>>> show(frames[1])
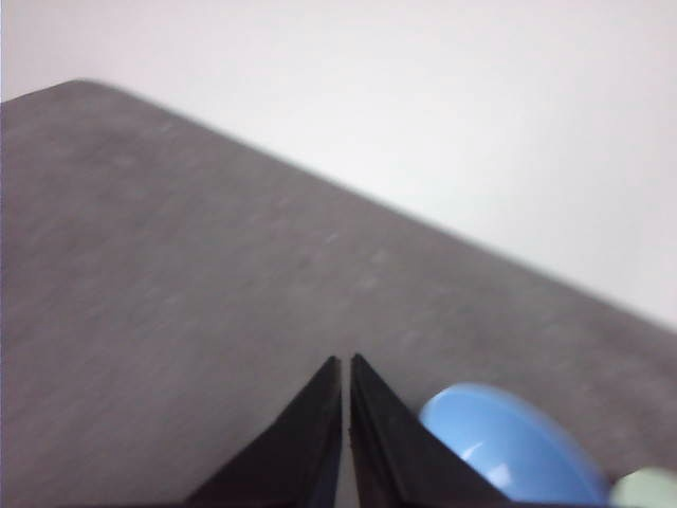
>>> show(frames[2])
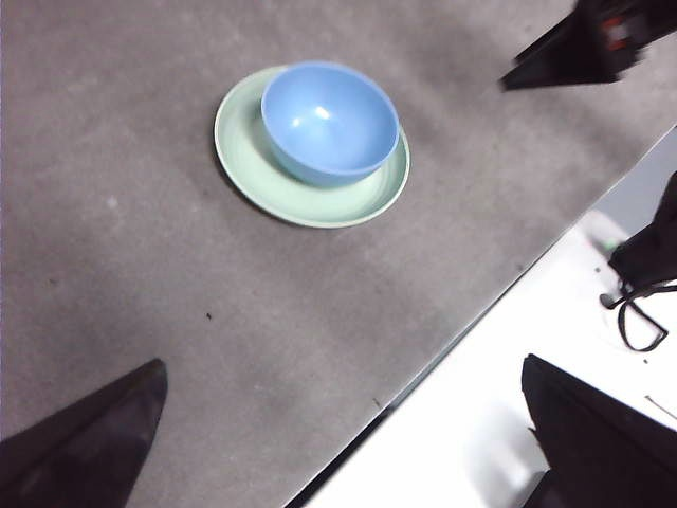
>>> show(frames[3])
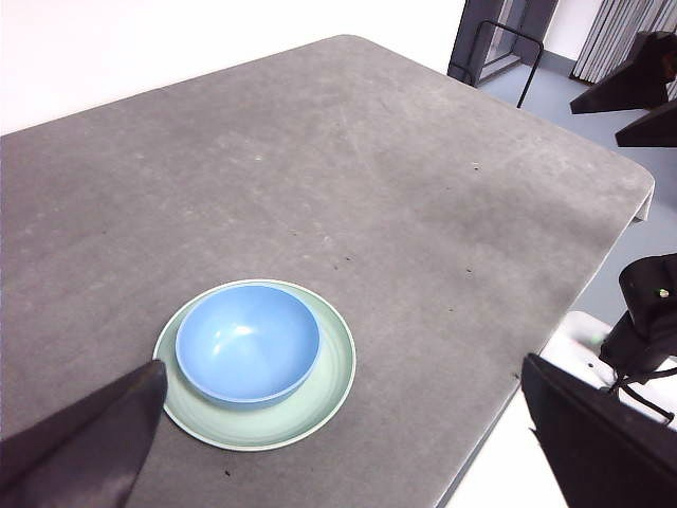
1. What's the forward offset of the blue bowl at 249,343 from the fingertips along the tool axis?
347 millimetres.
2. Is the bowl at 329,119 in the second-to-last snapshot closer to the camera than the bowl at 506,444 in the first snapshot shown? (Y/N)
N.
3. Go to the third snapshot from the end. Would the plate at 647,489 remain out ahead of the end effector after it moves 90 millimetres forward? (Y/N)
Y.
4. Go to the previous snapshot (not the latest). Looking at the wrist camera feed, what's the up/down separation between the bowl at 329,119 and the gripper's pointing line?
Up: 26 millimetres.
